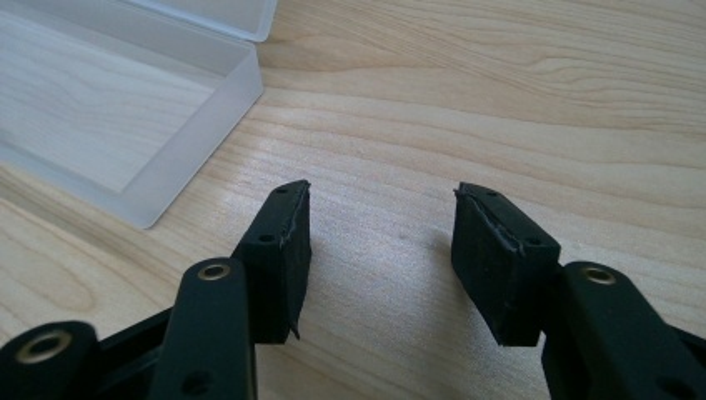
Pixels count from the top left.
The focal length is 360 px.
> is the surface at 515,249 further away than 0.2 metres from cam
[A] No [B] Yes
[A] No
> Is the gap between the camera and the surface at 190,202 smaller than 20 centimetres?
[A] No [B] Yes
[B] Yes
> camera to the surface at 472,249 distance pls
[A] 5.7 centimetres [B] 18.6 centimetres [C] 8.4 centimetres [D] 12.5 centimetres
[C] 8.4 centimetres
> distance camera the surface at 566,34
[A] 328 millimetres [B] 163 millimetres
[B] 163 millimetres
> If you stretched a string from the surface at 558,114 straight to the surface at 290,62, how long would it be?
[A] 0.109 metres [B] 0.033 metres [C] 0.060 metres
[A] 0.109 metres
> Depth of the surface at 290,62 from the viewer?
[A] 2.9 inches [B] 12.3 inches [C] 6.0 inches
[C] 6.0 inches
